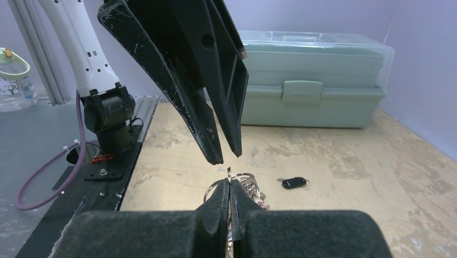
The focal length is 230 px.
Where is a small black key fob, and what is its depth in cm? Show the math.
Location: (297, 182)
Edge pixels: (281, 184), (308, 181)
Apparent span = sqrt((308 - 281)^2 + (184 - 181)^2) = 27 px
Physical span: about 5.4 cm
Distance = focal length * physical span / apparent span = 230 * 5.4 / 27 = 46.0 cm
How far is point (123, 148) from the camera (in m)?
0.51
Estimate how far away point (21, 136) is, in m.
0.56
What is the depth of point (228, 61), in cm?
18.3
